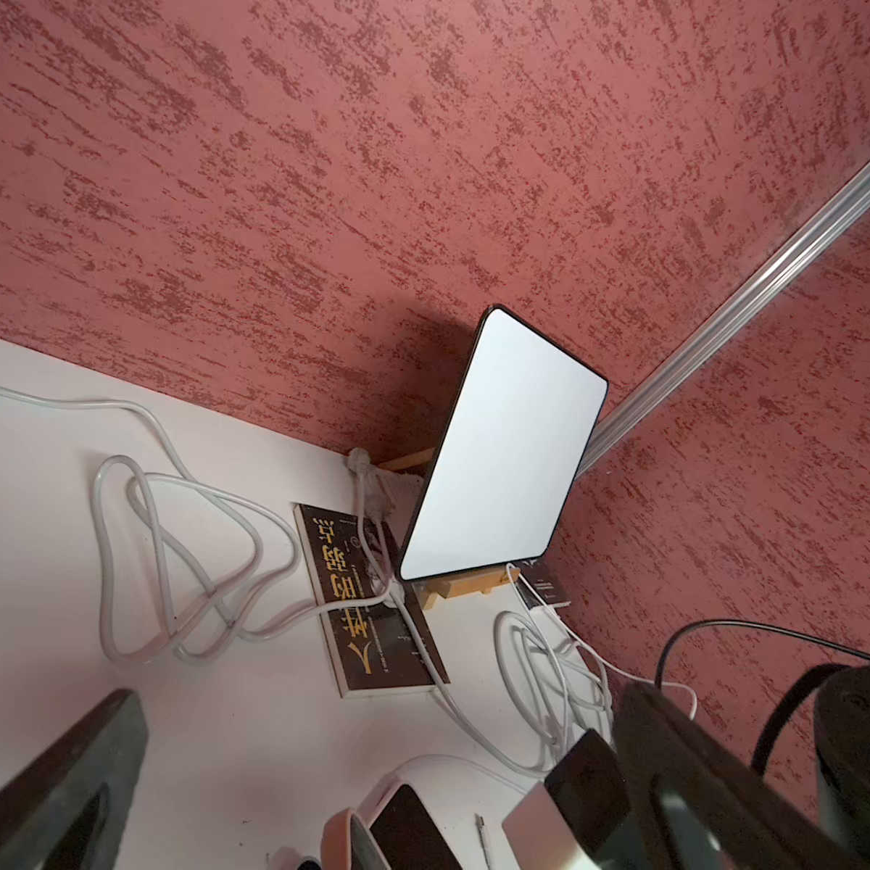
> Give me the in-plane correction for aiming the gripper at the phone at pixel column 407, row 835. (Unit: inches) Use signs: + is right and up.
[0.8, -13.8]
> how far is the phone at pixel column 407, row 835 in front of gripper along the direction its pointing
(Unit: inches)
5.7
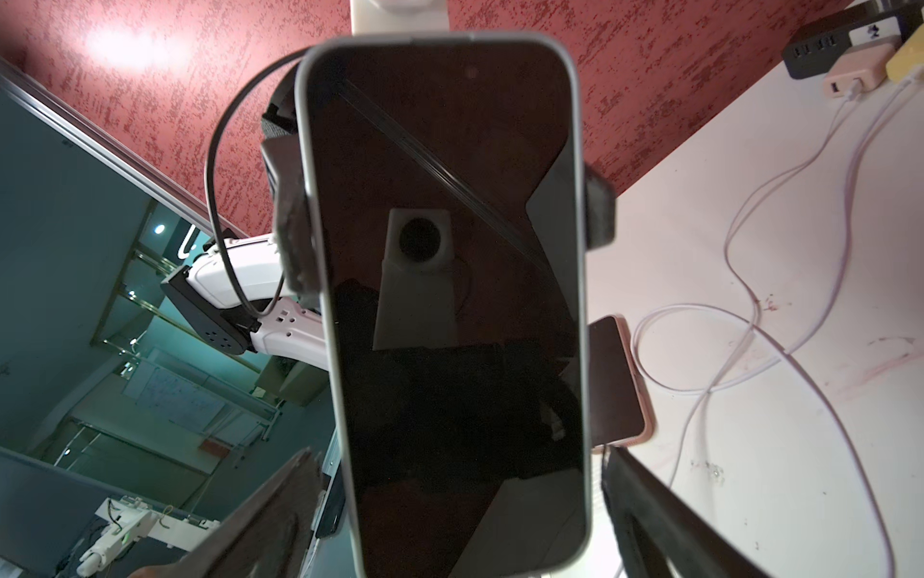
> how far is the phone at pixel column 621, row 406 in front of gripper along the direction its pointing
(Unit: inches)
7.2
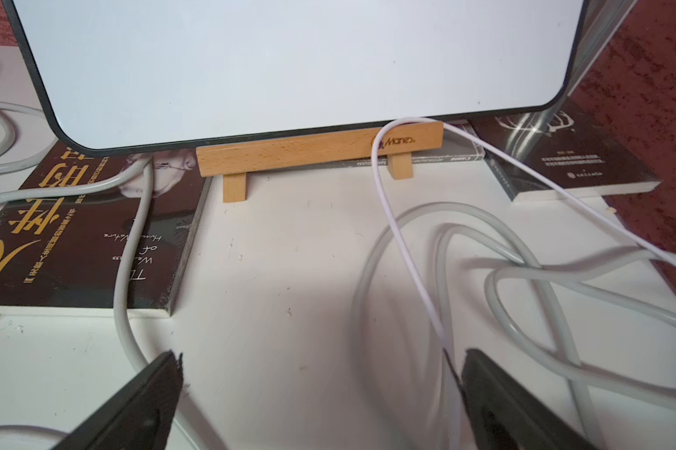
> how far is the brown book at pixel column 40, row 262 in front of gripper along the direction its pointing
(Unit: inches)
3.7
